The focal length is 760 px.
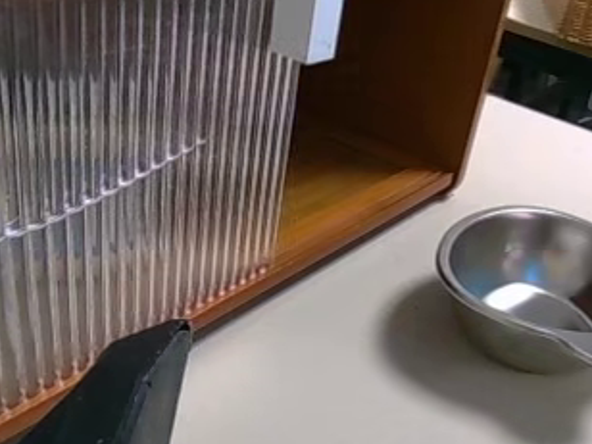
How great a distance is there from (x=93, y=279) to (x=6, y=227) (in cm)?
4.7

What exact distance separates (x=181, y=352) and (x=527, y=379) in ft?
0.945

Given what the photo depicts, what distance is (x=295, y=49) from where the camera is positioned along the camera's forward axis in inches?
12.02

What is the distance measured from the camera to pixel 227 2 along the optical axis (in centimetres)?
28.5

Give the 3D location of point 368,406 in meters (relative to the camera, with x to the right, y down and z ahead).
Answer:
(0.032, 0.082, 0.329)

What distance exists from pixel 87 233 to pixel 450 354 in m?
0.188

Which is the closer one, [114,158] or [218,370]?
[114,158]

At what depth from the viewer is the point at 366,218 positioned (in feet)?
1.477

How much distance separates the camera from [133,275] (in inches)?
11.91

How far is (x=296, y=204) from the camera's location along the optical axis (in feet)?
1.475

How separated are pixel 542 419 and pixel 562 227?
13.3 centimetres

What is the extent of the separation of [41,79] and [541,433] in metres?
0.245

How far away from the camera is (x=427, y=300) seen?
1.349 feet

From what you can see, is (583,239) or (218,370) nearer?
(218,370)

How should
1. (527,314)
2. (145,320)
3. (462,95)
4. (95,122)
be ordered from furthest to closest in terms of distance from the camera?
1. (462,95)
2. (527,314)
3. (145,320)
4. (95,122)

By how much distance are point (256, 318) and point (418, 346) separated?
0.271ft

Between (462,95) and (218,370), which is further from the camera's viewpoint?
(462,95)

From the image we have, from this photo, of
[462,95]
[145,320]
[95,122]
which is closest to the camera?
[95,122]

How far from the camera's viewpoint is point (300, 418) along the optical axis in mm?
318

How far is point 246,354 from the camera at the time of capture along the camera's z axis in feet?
1.164

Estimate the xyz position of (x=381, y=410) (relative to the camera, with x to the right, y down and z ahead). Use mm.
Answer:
(38, 83, 327)

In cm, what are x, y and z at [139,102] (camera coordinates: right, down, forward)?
(-5.3, -4.0, 27.0)

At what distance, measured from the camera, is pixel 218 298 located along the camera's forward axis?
1.161 feet
